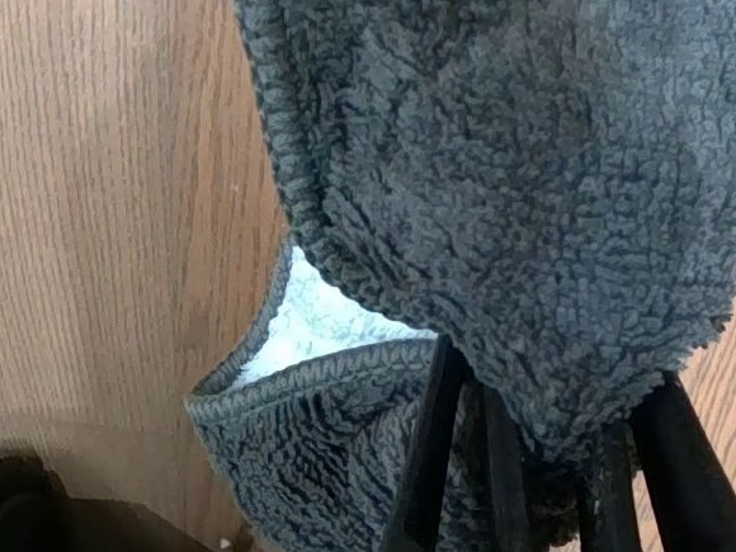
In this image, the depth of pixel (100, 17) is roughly 427 mm.
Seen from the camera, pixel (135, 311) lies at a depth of 479 mm.
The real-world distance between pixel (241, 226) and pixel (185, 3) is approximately 112 mm.
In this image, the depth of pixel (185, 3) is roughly 418 mm.
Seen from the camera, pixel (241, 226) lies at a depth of 452 mm.
